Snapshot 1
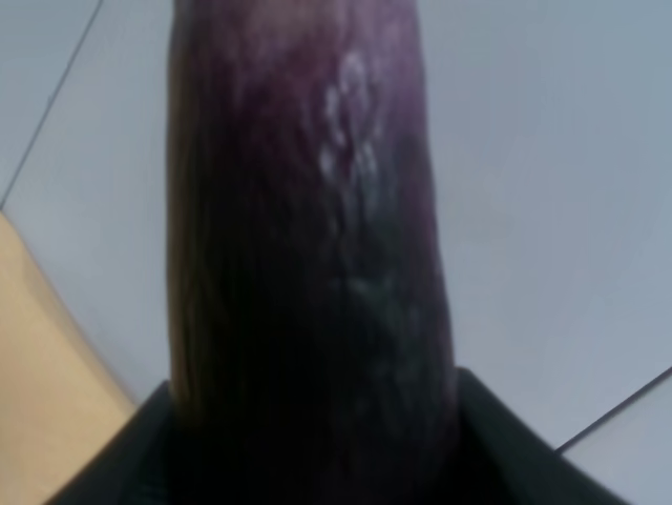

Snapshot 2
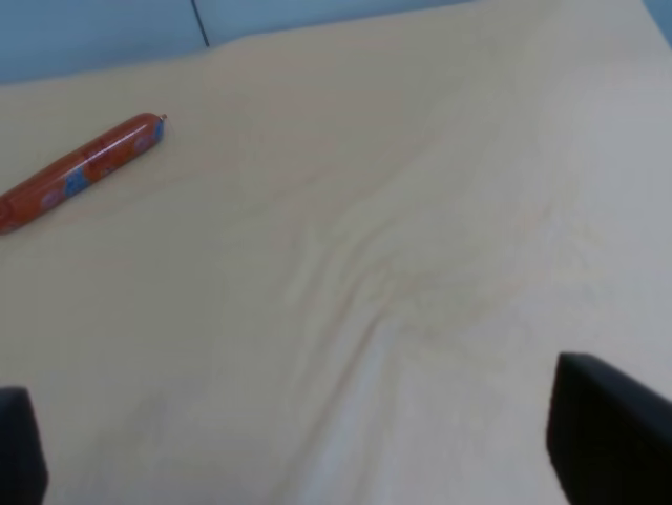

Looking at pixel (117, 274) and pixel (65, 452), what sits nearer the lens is pixel (65, 452).
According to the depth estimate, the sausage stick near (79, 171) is 20.9 inches from the camera.
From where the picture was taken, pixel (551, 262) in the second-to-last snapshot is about 12.6 inches away.
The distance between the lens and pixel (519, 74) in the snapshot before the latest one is 12.0 inches.
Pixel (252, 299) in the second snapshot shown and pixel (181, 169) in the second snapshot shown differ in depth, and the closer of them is pixel (252, 299) in the second snapshot shown.
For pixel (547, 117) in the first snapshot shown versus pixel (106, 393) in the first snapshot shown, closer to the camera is pixel (547, 117) in the first snapshot shown.
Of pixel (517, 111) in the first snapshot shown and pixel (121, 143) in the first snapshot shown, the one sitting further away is pixel (121, 143) in the first snapshot shown.
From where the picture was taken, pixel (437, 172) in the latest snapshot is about 20.0 inches away.
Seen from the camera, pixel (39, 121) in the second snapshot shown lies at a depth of 24.0 inches.
